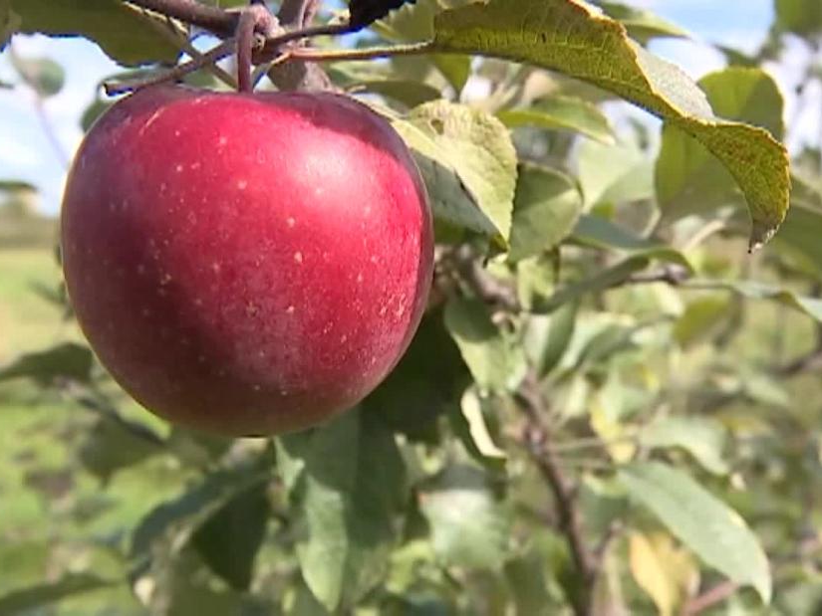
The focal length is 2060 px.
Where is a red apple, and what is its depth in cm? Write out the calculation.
Position in the image: (245, 254)
Opposite edges: (61, 215), (425, 294)
Size in the image = √((425 - 61)² + (294 - 215)²) = 372 px
True size ≈ 7.4 cm
Depth = focal length × true size / size in the image = 2060 × 7.4 / 372 = 41.0 cm
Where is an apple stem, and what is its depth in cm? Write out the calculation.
Position in the image: (245, 48)
Opposite edges: (243, 91), (248, 7)
Size in the image = √((248 - 243)² + (91 - 7)²) = 84 px
True size ≈ 1.7 cm
Depth = focal length × true size / size in the image = 2060 × 1.7 / 84 = 41.7 cm
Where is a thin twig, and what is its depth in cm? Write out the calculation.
Position in the image: (172, 72)
Opposite edges: (107, 95), (234, 48)
Size in the image = √((234 - 107)² + (95 - 48)²) = 135 px
True size ≈ 2.8 cm
Depth = focal length × true size / size in the image = 2060 × 2.8 / 135 = 42.7 cm
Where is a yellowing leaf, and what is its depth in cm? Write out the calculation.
Position in the image: (475, 154)
Opposite edges: (436, 101), (509, 235)
Size in the image = √((509 - 436)² + (235 - 101)²) = 153 px
True size ≈ 3.4 cm
Depth = focal length × true size / size in the image = 2060 × 3.4 / 153 = 45.8 cm
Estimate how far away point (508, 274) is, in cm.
60.5
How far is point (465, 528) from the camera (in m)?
0.653
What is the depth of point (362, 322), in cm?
41.6
